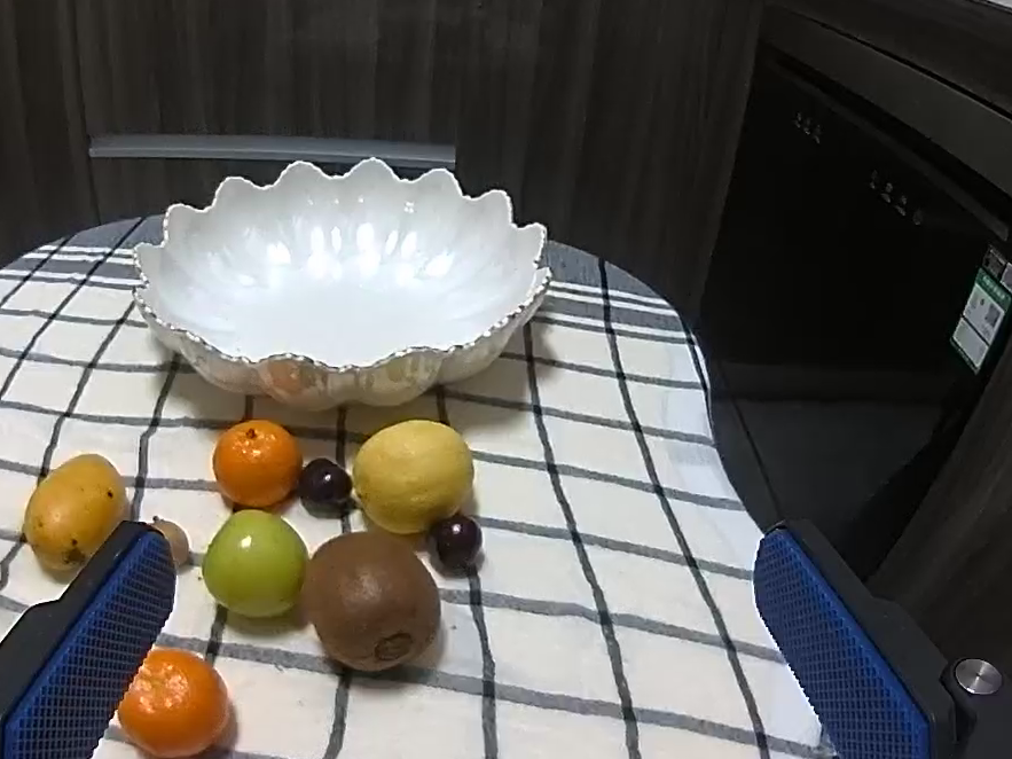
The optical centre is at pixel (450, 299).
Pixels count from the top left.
<question>Could you estimate the x, y, z coordinates of the lemon relative to the camera? I'd like them in mm, and the axes are x right, y down, z forward.</question>
<answer>(-23, 74, 327)</answer>
<question>Using a camera-centered coordinate system with x right, y down, z forward, where is the kiwi, in mm?</question>
<answer>(-37, 111, 261)</answer>
<question>Suppose the camera sits at the origin with axes x right, y down, z forward. Where, in mm, is the dishwasher?</question>
<answer>(386, -73, 578)</answer>
<question>Estimate the offset from the camera to the green apple in mm, expressed along x right, y down, z forward.</question>
<answer>(-88, 103, 278)</answer>
